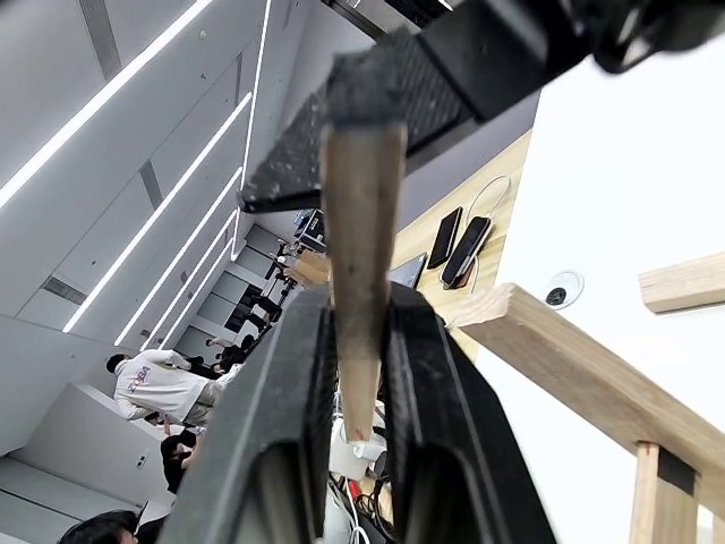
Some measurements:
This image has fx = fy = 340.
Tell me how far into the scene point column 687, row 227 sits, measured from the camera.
The camera is 341mm from point column 687, row 227.
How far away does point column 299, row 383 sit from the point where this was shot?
Maybe 59mm.
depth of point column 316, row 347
Its depth is about 67mm.
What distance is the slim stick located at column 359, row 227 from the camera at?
I'd estimate 64mm.
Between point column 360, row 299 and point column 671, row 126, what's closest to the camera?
Point column 360, row 299 is closer.
